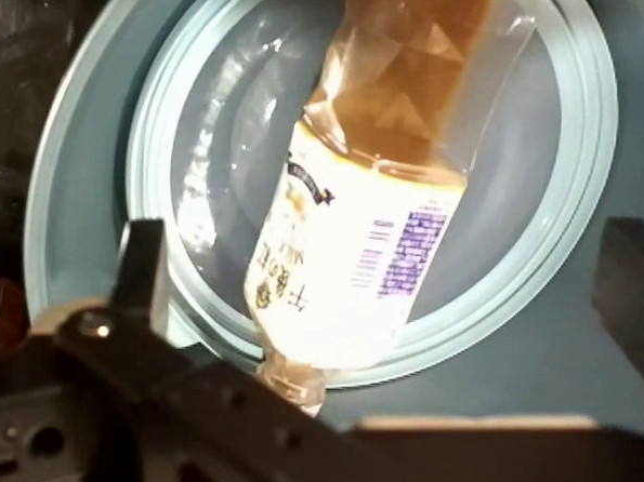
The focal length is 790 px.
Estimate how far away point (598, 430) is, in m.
0.098
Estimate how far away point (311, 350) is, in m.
0.311
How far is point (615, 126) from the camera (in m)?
0.361
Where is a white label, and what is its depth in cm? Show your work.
Position in the image: (357, 222)
Opposite edges: (263, 228), (418, 289)
Size in the image = √((418 − 263)² + (289 − 228)²) = 167 px
Actual size ≈ 6.7 cm
Depth = focal length × actual size ÷ size in the image = 790 × 6.7 ÷ 167 = 31.7 cm
